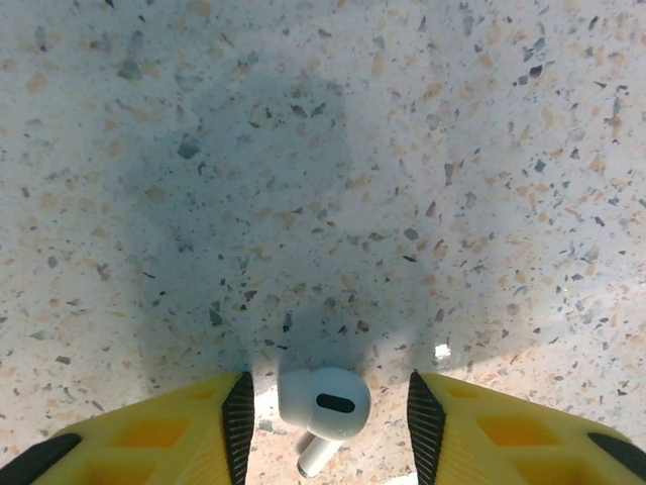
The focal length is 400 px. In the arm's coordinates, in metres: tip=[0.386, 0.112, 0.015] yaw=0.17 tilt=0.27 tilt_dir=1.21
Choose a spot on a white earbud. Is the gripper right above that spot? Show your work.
White earbud: pixel (323, 397)
Where the gripper would land: (330, 393)
Gap right in the image ≈ -0.002 m
Gap up in the image ≈ 0.002 m
Image right, in the arm's axes = (cos(yaw), sin(yaw)) = (cos(0.17), sin(0.17)) = (0.986, 0.169)
Image up, in the arm's axes = (-sin(yaw), cos(yaw)) = (-0.169, 0.986)
Move = gap right × image right + gap up × image up = -0.002 × (0.986, 0.169) + 0.002 × (-0.169, 0.986) = (-0.002, 0.002) m
New position = tip + move = (0.386, 0.112) + (-0.002, 0.002) = (0.384, 0.114) m
Length of the move = √((-0.002)² + 0.002²) = 0.003 m
Lined up (within 0.02 m)? 0.003 < 0.02, so yes
